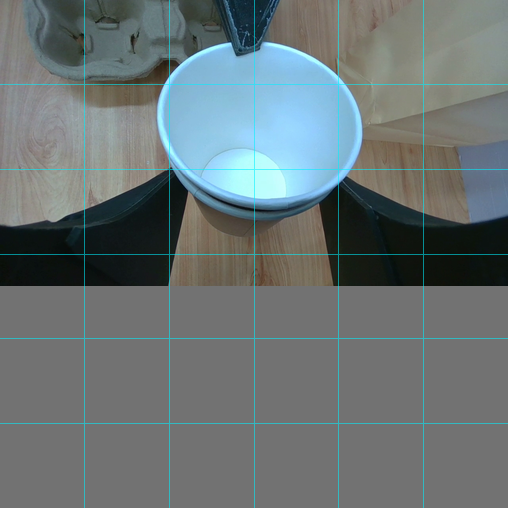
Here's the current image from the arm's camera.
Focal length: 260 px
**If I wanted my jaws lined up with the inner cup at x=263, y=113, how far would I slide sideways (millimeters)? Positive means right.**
8

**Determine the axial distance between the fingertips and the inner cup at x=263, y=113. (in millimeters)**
32

